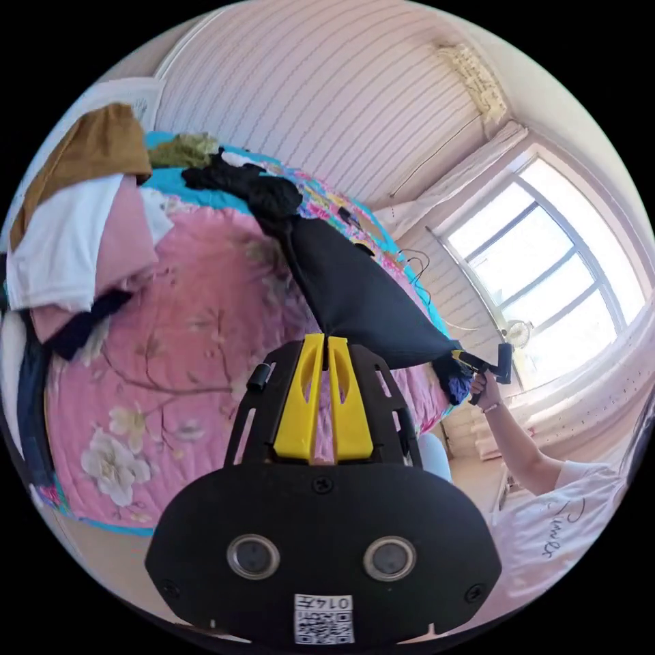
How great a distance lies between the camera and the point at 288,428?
6.7 cm

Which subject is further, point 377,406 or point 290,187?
point 290,187

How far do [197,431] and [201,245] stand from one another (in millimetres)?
397

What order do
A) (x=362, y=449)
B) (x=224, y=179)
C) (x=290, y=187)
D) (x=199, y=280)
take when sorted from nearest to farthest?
(x=362, y=449), (x=199, y=280), (x=224, y=179), (x=290, y=187)

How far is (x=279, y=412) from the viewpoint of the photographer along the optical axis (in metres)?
0.072

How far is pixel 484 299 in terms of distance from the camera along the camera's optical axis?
1.384 meters

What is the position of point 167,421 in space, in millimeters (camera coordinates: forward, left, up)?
(195, 230, -125)

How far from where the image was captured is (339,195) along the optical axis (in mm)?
1299

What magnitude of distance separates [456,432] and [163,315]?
2078 millimetres

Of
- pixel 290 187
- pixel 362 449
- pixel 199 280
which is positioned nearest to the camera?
pixel 362 449

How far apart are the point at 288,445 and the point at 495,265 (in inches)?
84.12

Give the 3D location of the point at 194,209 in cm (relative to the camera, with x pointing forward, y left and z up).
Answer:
(41.0, 40.2, 36.9)

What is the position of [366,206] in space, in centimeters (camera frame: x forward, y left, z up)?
(162.5, -35.5, 125.2)

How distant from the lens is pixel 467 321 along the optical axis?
141.8 cm

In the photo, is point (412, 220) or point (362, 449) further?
point (412, 220)

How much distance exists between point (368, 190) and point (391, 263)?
3.167 ft

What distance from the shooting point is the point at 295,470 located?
1.93 inches

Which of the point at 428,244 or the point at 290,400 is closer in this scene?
the point at 290,400

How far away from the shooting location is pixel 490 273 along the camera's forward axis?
1386 mm

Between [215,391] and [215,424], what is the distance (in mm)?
50

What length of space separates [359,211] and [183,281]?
4.822 feet

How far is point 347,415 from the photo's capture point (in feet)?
0.237

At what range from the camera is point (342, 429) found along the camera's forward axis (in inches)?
2.65
